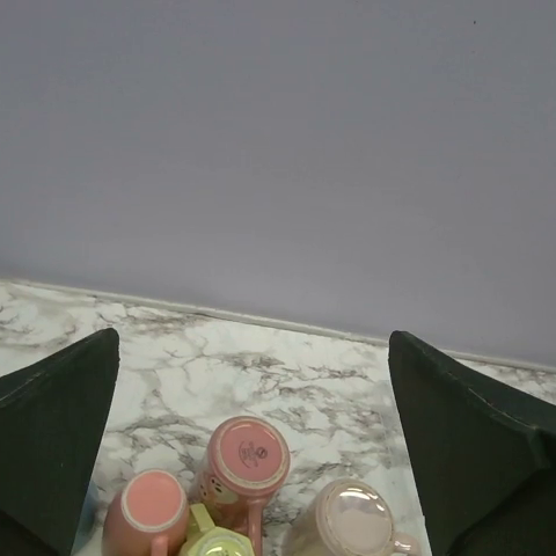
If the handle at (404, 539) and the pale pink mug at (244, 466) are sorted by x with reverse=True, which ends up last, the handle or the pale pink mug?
The pale pink mug.
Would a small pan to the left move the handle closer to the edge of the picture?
Yes.
